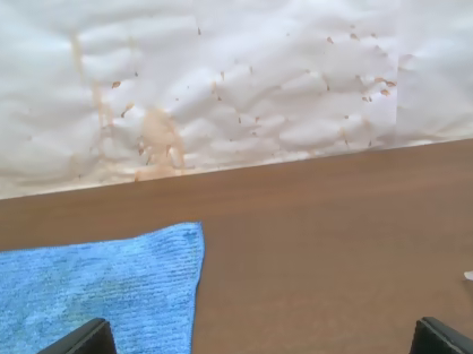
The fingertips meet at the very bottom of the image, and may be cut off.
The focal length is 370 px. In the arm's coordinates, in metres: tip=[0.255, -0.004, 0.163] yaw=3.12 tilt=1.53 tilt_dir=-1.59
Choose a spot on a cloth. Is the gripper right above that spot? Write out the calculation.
Cloth: pixel (24, 294)
Where the gripper would land: below the image
Offset right in the image ≈ -0.268 m
Offset up in the image ≈ 0.200 m
Image right, in the arm's axes = (cos(yaw), sin(yaw)) = (cos(3.12), sin(3.12)) = (-1.000, 0.022)
Image up, in the arm's axes = (-sin(yaw), cos(yaw)) = (-0.022, -1.000)
Move = offset right × image right + offset up × image up = -0.268 × (-1.000, 0.022) + 0.200 × (-0.022, -1.000) = (0.264, -0.206) m
Goal = tip + move = (0.255, -0.004) + (0.264, -0.206) = (0.519, -0.210) m
Length of the move = √(0.264² + (-0.206)²) = 0.335 m
Lined up (within 0.02 m)? 0.335 ≥ 0.02, so no
